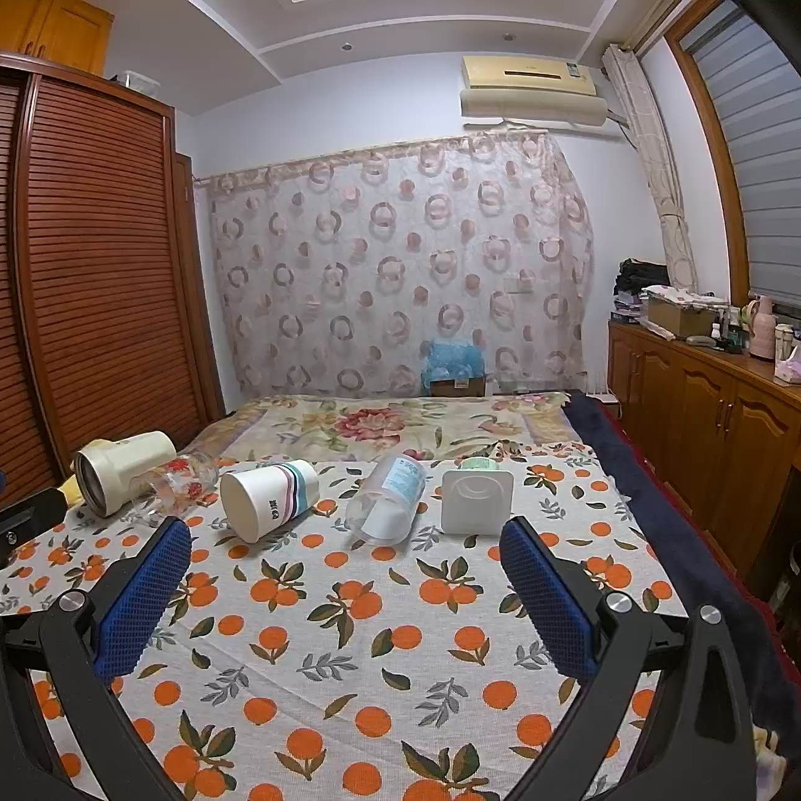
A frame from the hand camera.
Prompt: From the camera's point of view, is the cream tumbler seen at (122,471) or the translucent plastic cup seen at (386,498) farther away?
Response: cream tumbler

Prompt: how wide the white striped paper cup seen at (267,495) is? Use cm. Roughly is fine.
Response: 6

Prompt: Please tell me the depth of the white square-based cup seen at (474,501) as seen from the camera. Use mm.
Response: 313

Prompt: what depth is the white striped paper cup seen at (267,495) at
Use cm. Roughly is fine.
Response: 34

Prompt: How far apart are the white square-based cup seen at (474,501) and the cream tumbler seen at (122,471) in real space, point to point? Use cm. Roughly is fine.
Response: 40

